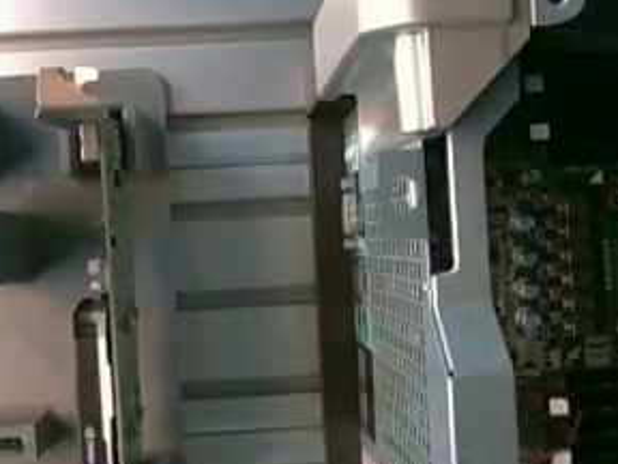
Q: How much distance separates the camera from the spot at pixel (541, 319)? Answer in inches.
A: 14.6 inches
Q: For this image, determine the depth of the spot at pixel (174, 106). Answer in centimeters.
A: 37.9 centimeters
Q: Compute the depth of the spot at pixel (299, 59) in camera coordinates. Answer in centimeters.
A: 38.4 centimeters
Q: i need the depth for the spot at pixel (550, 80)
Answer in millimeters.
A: 370 millimeters
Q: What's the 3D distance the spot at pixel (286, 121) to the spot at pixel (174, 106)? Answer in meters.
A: 0.051 meters
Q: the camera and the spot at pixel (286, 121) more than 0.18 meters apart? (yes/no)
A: Yes
